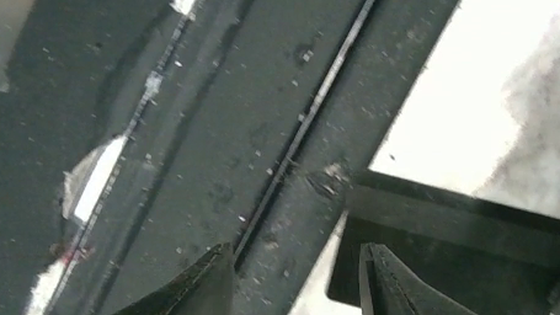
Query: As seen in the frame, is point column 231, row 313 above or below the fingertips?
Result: below
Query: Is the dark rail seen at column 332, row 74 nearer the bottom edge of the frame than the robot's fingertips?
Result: no
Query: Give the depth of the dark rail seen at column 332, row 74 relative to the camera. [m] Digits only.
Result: 0.194
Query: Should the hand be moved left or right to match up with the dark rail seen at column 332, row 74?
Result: right
